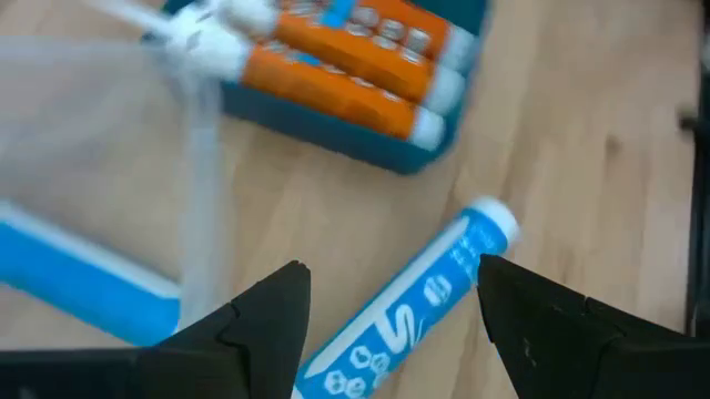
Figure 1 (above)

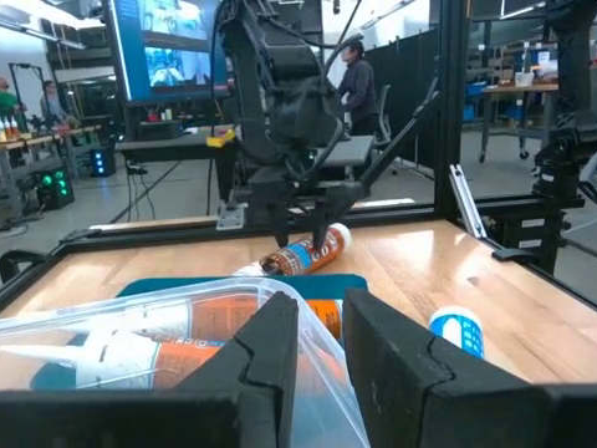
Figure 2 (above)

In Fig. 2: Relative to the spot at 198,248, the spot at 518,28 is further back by 372.9 cm.
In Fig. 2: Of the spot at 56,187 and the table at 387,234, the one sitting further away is the spot at 56,187.
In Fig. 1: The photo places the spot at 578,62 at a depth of 42.4 cm.
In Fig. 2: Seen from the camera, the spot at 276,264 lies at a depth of 55.6 cm.
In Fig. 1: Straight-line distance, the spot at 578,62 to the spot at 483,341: 34.7 cm.
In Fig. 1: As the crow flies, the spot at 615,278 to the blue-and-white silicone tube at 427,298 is 21.3 cm.
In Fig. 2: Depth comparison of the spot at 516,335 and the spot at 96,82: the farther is the spot at 96,82.
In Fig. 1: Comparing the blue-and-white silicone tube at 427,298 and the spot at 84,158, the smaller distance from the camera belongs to the blue-and-white silicone tube at 427,298.
